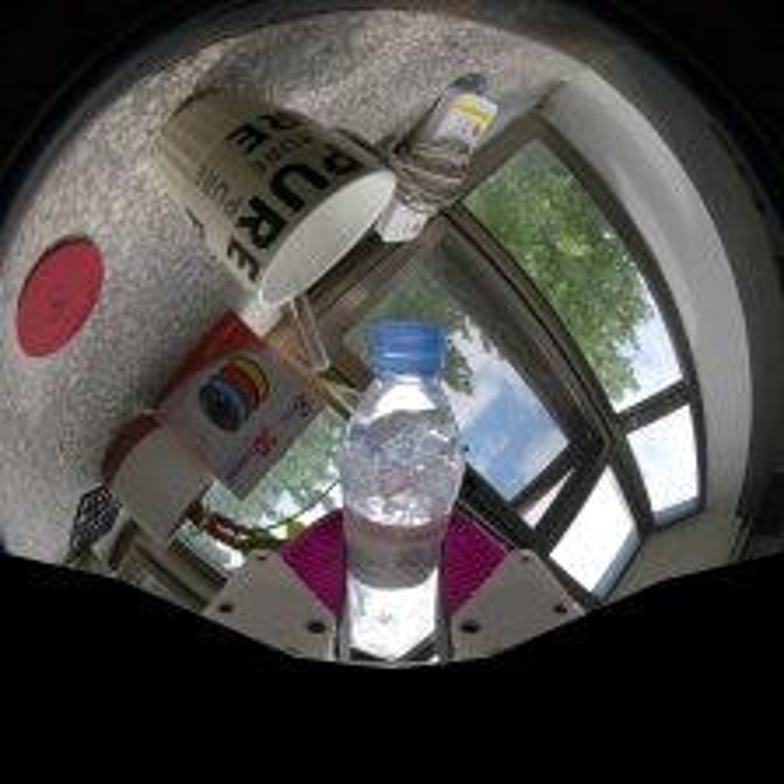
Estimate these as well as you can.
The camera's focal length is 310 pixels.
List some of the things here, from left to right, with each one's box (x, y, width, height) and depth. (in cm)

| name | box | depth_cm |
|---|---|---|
| white PURE cup | [154, 91, 242, 217] | 8.8 |
| 3D printer filament box | [158, 312, 168, 188] | 40.6 |

